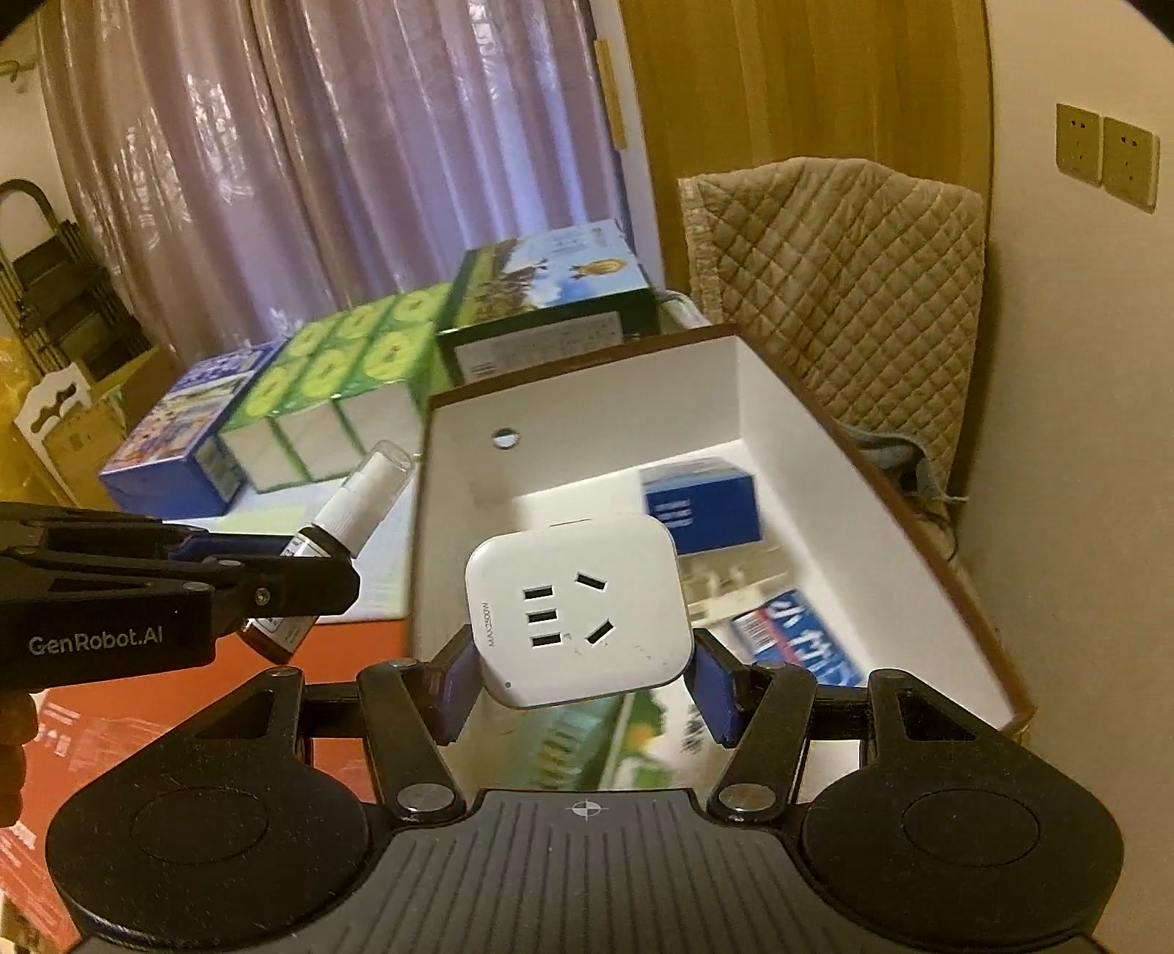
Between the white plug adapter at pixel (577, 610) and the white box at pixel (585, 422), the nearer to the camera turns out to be the white plug adapter.
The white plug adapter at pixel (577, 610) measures 4.9 centimetres across.
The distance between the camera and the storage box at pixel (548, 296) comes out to 47.6 centimetres.
